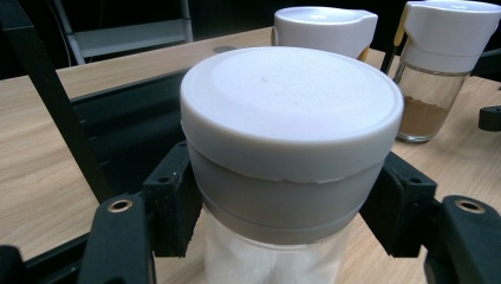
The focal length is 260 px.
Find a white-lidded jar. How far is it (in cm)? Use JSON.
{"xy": [291, 109], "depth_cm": 4.7}
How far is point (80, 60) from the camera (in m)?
1.534
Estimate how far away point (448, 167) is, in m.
0.246
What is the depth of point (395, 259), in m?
0.171
